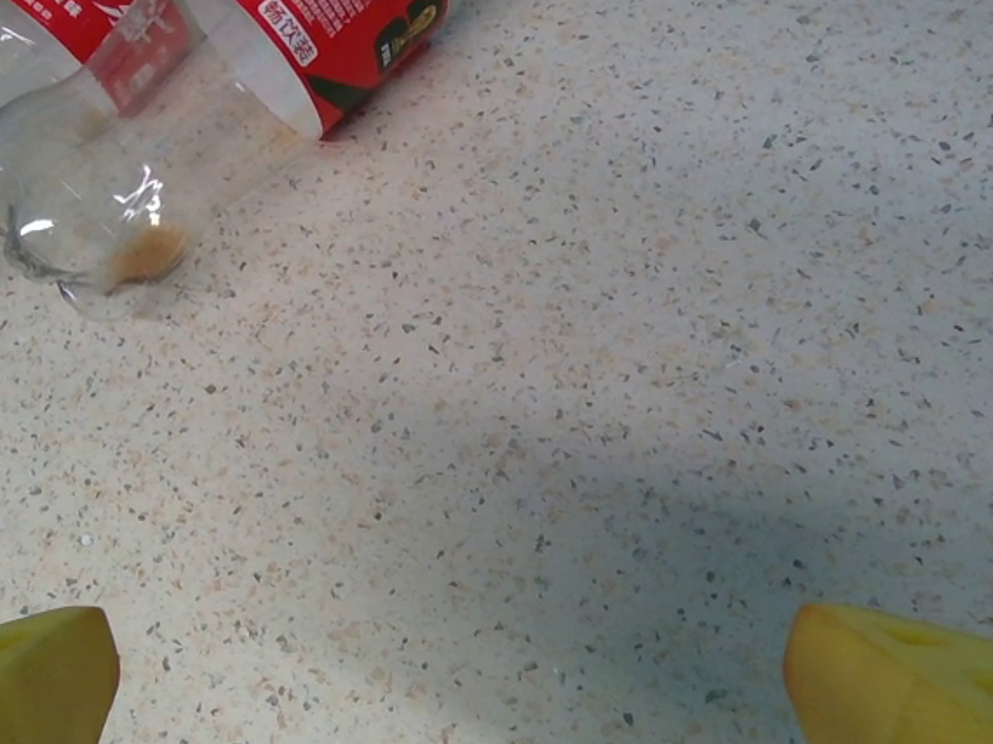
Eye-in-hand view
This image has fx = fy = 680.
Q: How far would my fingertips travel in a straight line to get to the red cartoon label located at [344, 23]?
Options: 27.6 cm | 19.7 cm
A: 19.7 cm
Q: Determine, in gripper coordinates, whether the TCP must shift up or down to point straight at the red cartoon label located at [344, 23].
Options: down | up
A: up
